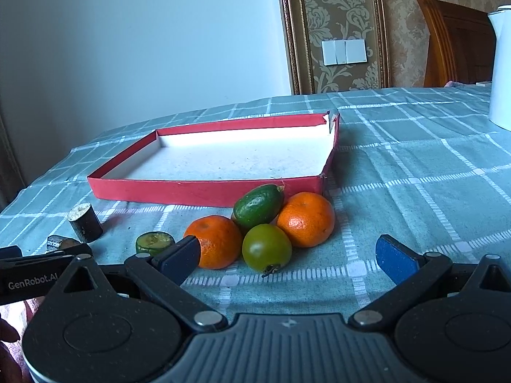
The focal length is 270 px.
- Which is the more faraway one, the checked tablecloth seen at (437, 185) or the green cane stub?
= checked tablecloth
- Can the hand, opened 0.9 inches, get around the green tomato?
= no
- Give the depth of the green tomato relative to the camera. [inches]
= 7.1
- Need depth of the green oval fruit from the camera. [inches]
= 7.9
